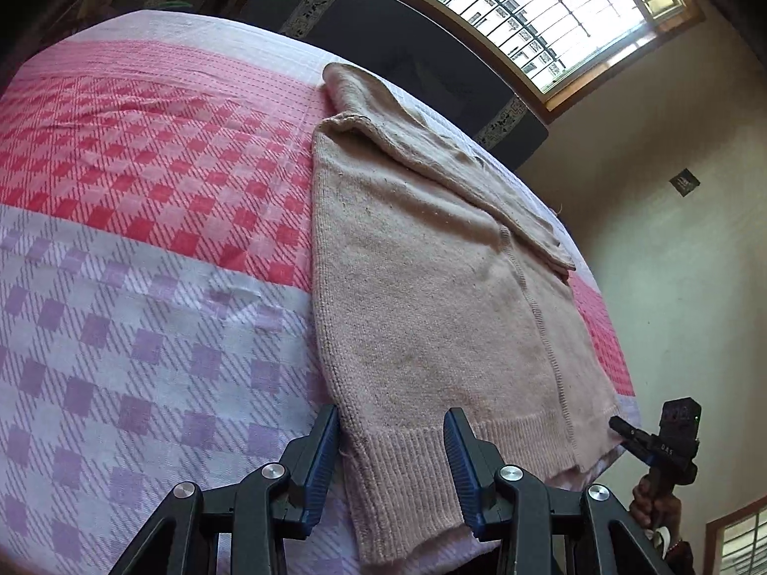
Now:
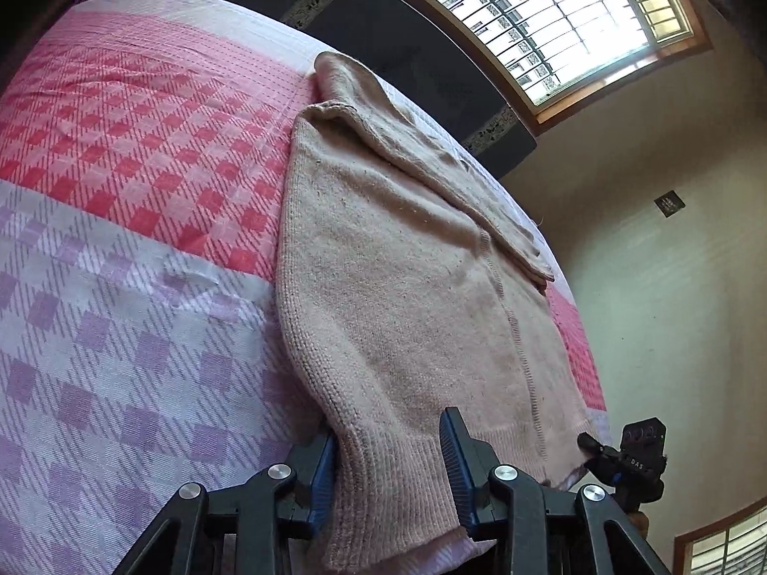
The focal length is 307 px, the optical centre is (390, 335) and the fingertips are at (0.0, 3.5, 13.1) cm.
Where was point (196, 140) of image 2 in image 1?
[222, 162]
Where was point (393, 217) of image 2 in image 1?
[417, 221]
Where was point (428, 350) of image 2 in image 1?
[457, 345]
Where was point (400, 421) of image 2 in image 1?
[435, 412]
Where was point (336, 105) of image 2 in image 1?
[350, 116]
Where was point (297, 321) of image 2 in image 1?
[330, 328]
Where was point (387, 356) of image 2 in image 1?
[420, 352]
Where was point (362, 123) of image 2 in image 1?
[377, 132]
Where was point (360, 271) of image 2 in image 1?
[390, 275]
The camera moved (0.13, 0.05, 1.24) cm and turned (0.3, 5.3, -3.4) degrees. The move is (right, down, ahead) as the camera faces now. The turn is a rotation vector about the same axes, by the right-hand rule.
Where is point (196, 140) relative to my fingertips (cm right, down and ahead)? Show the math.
In image 1: (222, 162)
Lens distortion: too large to triangulate
Estimated depth ≈ 11.8 cm
Right of the camera ≈ -10.7 cm
Down from the camera ≈ -10.7 cm
Offset = (right, down, depth) − fingertips = (-10.7, -10.7, 11.8) − (0.0, 3.5, 13.1) = (-10.7, -14.2, -1.3) cm
If I closed now, would that point be between the fingertips? no
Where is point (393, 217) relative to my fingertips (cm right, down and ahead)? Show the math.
In image 1: (417, 221)
Lens distortion: small
Without the rotation = (417, 221) rotated by (-0.3, -5.3, 3.4) degrees = (395, 224)
Parallax in y = 224 − 217 = 7 px, too small to triangulate
Estimated depth ≈ 21.9 cm
Right of the camera ≈ 0.2 cm
Down from the camera ≈ -8.9 cm
Offset = (right, down, depth) − fingertips = (0.2, -8.9, 21.9) − (0.0, 3.5, 13.1) = (0.2, -12.4, 8.8) cm
If I closed now, would that point be between the fingertips? no
